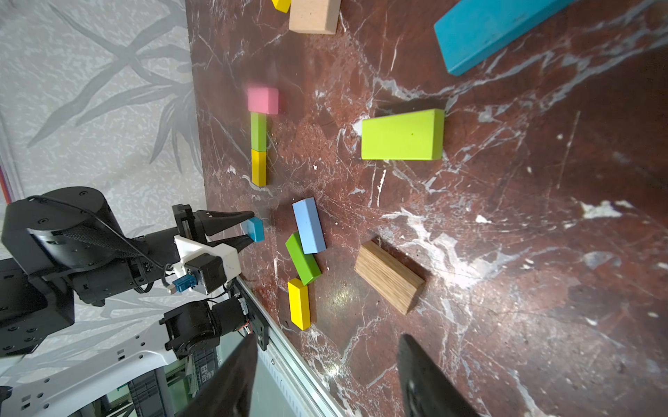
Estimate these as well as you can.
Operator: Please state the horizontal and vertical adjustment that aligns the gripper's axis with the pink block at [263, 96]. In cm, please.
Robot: Left 8.5 cm and up 7.4 cm
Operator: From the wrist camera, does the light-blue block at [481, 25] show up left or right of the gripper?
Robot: Right
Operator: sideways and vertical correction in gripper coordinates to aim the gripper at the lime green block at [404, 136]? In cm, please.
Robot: Right 5.4 cm and up 5.7 cm
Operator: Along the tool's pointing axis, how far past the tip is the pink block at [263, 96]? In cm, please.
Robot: 26.9 cm
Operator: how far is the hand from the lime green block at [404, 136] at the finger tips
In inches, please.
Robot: 5.3 in
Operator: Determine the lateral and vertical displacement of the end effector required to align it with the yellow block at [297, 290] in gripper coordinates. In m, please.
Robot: Left 0.041 m and down 0.148 m
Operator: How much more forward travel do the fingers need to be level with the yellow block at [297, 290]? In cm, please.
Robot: 17.8 cm
